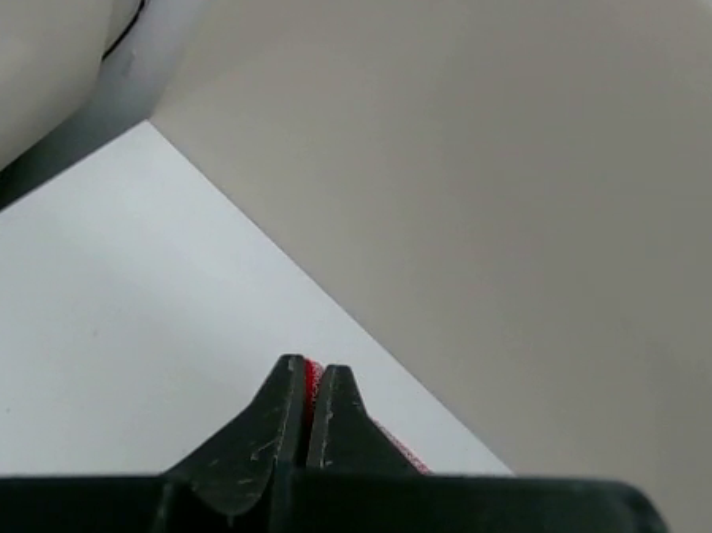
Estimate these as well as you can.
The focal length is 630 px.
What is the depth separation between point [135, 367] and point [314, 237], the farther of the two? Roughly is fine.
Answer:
18cm
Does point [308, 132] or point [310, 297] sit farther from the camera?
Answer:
Point [310, 297]
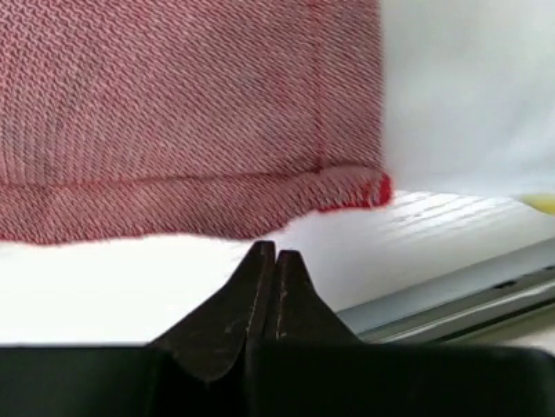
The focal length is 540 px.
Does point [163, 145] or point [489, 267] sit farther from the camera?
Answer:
Point [489, 267]
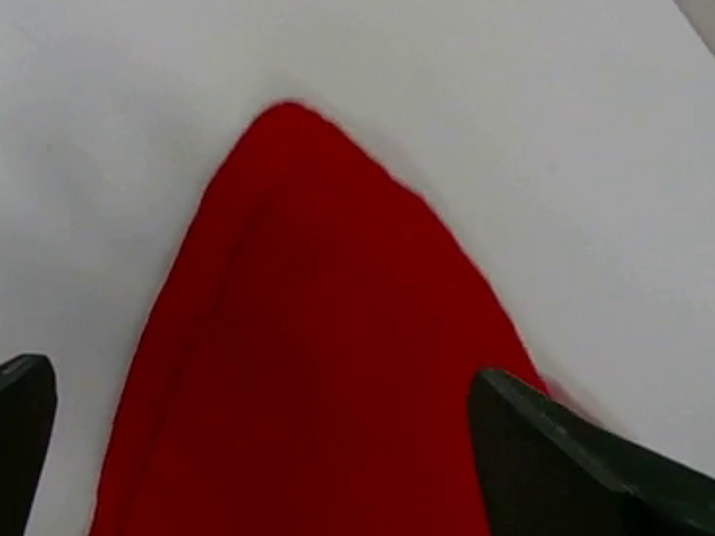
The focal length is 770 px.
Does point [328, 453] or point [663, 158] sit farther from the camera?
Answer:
Point [663, 158]
